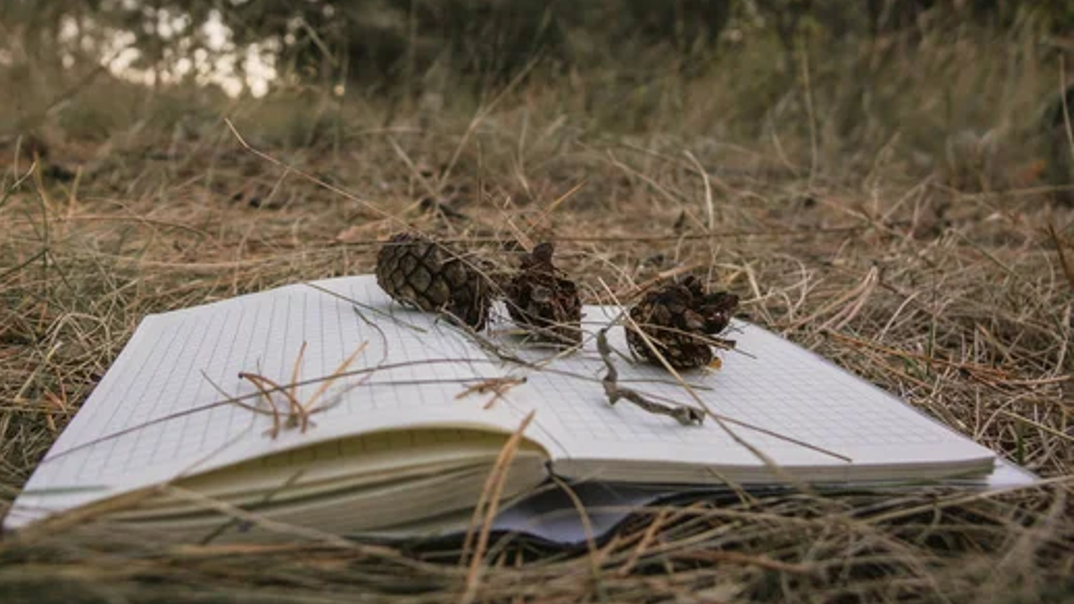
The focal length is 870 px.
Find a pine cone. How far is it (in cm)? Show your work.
Position in the image: (434, 279)
Opposite edges: (380, 252), (490, 308)
Span in the image = √((490 − 380)² + (308 − 252)²) = 123 px
Physical span ≈ 4.6 cm
Distance = focal length × physical span ÷ span in the image = 870 × 4.6 ÷ 123 = 32.5 cm
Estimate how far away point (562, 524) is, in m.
0.226
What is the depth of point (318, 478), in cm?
21.3
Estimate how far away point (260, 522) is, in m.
0.205
